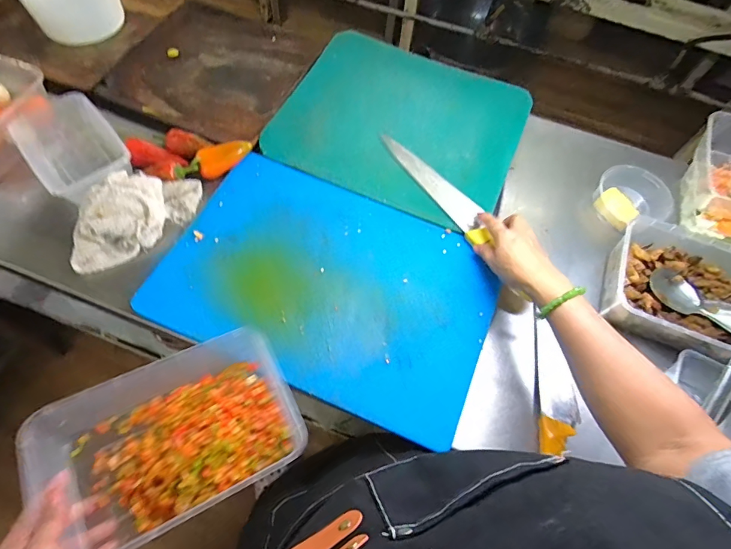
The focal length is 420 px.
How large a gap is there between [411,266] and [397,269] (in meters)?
0.021

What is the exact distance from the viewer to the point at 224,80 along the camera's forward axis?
2.507 ft

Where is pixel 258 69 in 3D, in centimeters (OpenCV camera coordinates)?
(-19.6, -37.4, 77.4)

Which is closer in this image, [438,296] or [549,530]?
[549,530]

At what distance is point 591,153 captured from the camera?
2.586 feet

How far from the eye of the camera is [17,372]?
1.242 meters

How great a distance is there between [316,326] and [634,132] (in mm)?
2180

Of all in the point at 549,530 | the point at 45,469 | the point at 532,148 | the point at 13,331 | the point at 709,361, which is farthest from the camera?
the point at 13,331

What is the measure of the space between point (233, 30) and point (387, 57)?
1.013ft

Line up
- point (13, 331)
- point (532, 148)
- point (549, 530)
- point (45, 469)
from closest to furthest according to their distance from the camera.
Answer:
point (549, 530), point (45, 469), point (532, 148), point (13, 331)

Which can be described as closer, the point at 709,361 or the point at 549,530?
the point at 549,530

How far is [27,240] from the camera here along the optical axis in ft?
2.034

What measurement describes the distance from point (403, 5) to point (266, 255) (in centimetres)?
158.3

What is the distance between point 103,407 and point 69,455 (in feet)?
0.175

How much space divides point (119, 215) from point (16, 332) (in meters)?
0.943

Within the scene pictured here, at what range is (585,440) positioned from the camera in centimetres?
51.7

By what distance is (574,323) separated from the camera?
458 mm

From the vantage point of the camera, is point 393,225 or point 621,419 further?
point 393,225

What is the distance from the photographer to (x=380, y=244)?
0.619m

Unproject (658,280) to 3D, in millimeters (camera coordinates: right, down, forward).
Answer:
(406, 8, 585)

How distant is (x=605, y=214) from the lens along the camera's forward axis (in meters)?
0.674

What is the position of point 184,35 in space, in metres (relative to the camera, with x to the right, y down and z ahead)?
(-0.349, -0.461, 0.816)

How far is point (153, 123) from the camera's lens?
70.4cm
